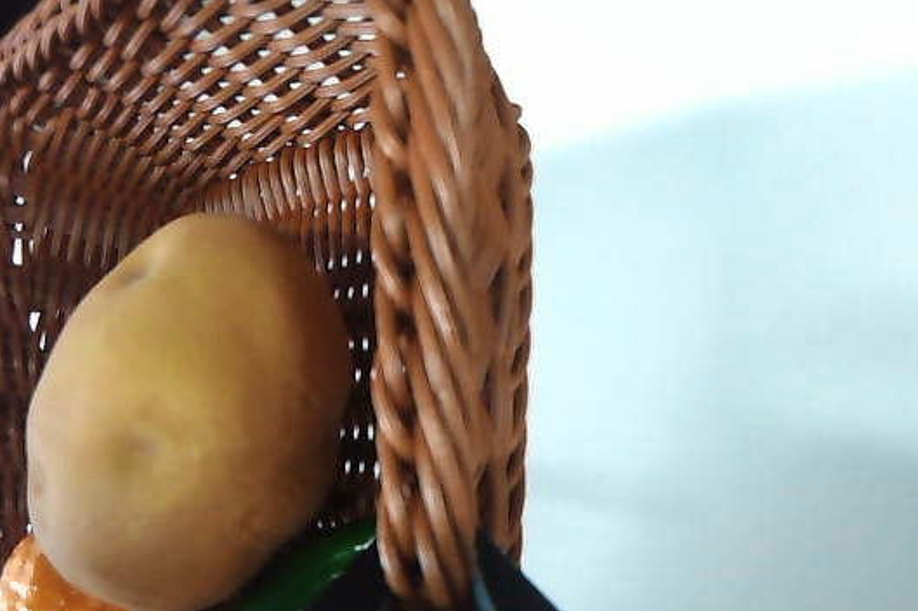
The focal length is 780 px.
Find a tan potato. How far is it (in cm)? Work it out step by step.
Pixel: (191, 400)
Edge pixels: (113, 602), (269, 231)
Apparent size = √((269 − 113)² + (602 − 231)²) = 402 px
True size ≈ 8.7 cm
Distance = focal length × true size / apparent size = 780 × 8.7 / 402 = 16.9 cm
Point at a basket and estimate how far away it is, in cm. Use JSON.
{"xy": [340, 115], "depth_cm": 21.1}
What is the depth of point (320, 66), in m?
0.20
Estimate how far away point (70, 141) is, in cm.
23.6
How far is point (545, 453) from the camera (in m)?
0.32
